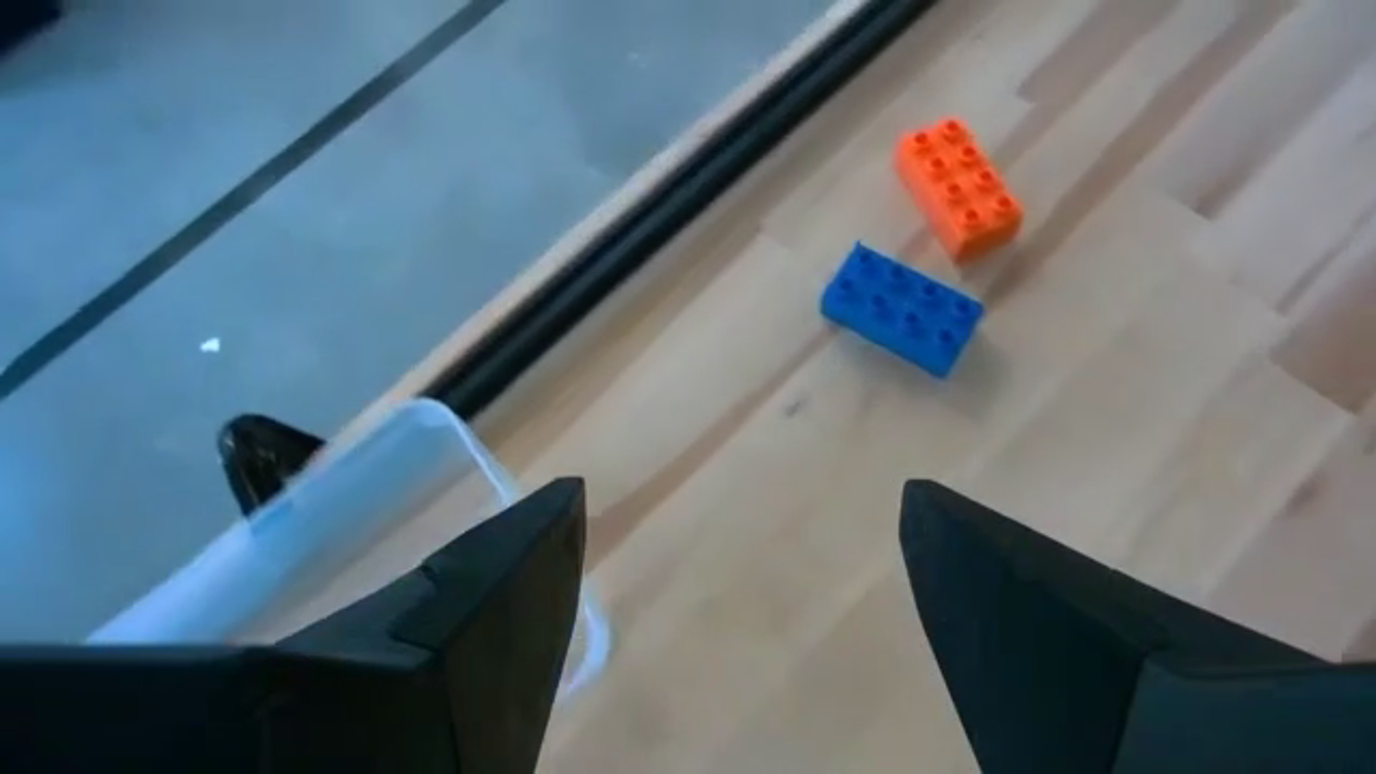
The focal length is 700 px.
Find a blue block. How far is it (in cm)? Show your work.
Location: (914, 314)
Opposite edges: (837, 275), (966, 343)
Apparent size = sqrt((966 - 837)**2 + (343 - 275)**2) = 146 px
True size ~ 6.3 cm
Depth = focal length * true size / apparent size = 700 * 6.3 / 146 = 30.2 cm
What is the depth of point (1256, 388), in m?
0.289
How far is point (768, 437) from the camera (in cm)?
31.3
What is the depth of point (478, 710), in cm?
6.5
